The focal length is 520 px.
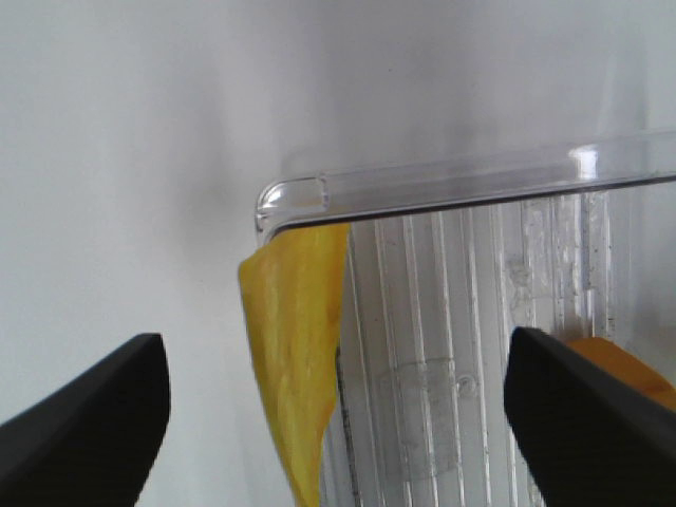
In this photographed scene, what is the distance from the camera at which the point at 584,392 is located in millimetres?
89

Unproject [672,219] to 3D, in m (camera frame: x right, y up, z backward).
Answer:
(0.130, 0.004, -0.204)

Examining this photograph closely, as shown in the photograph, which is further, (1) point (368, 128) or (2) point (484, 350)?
(2) point (484, 350)

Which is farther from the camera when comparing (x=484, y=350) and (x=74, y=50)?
(x=484, y=350)

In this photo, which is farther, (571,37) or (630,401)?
(571,37)

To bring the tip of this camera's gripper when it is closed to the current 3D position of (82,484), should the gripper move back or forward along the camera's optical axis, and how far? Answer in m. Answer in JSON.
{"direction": "back", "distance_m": 0.038}

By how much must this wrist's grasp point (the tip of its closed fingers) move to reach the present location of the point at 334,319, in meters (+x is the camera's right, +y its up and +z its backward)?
(-0.001, -0.003, -0.079)

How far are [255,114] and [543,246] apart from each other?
0.121m

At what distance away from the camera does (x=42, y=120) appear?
0.610 feet

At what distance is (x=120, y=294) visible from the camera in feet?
0.657

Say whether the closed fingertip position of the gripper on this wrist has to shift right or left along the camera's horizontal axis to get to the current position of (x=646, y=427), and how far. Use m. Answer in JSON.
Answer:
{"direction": "right", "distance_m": 0.046}

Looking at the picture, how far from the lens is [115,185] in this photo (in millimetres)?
192

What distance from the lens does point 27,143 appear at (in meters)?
0.187

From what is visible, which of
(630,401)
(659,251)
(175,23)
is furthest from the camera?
(659,251)

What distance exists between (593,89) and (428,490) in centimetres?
17.4

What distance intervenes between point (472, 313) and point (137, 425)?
0.462ft

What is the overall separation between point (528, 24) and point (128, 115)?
5.74 inches

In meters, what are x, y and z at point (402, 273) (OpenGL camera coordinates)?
(0.026, -0.017, -0.204)

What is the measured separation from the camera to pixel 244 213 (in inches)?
7.72

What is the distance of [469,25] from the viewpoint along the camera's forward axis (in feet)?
0.609

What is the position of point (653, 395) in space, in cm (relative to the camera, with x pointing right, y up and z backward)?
(10.1, -5.3, -16.7)

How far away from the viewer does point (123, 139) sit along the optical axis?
0.619ft

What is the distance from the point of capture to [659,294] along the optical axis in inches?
8.27

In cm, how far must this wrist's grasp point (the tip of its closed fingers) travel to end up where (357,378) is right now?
9.6

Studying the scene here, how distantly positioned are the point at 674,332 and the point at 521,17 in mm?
140

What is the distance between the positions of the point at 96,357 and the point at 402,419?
4.92 inches

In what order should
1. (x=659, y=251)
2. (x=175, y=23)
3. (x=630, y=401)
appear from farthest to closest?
1. (x=659, y=251)
2. (x=175, y=23)
3. (x=630, y=401)
